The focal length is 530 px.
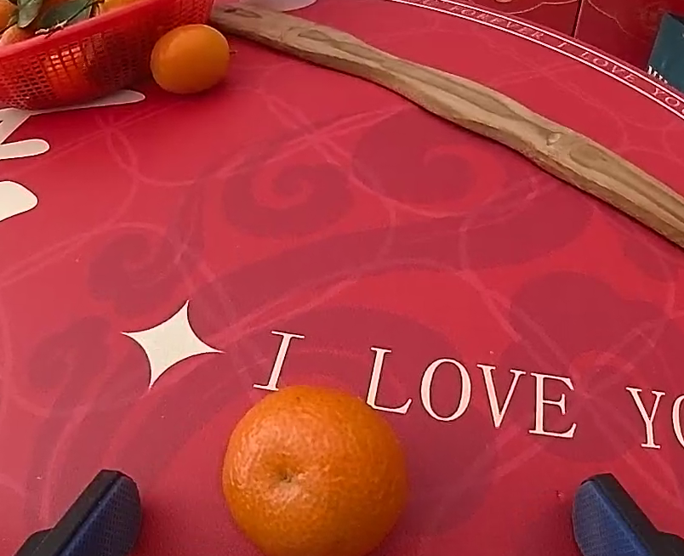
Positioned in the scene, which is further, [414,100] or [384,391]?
[414,100]

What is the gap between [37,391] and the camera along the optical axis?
12.6 centimetres

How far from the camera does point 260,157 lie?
18.9cm

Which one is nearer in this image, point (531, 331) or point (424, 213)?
point (531, 331)

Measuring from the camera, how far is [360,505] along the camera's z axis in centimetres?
8.1

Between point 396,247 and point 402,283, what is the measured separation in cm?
1.4

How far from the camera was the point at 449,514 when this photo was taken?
0.344 feet

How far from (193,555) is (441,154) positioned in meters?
0.16

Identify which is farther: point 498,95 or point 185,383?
point 498,95

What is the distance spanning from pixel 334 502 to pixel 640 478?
0.08m

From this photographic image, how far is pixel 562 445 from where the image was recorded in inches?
4.52

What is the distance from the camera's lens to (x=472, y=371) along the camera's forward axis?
12.9 cm

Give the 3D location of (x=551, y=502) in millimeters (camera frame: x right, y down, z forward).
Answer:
(48, 51, 105)

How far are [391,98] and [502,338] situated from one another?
127mm

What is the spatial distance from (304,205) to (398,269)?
41mm

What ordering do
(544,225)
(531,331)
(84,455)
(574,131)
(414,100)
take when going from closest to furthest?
(84,455) < (531,331) < (544,225) < (574,131) < (414,100)

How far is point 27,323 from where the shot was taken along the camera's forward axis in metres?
0.14

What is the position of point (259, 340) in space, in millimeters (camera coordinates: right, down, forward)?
(-22, 16, 137)

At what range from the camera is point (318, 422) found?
0.09 meters

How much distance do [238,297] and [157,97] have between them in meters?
0.13

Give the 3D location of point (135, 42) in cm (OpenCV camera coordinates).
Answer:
(-9.2, -10.7, 20.5)

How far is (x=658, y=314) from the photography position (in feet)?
0.46

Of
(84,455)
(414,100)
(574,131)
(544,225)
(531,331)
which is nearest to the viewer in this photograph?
(84,455)
